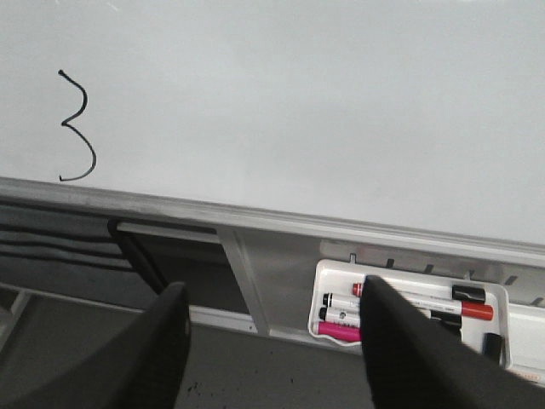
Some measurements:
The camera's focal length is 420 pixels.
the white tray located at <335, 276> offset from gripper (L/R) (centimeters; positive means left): -7.2
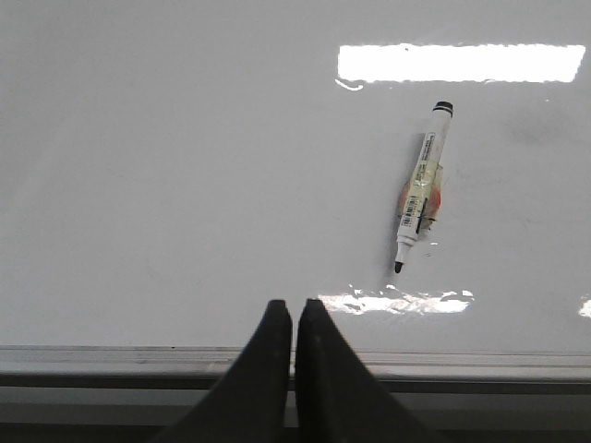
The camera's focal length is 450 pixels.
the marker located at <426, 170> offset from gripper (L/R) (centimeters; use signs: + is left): -9.9
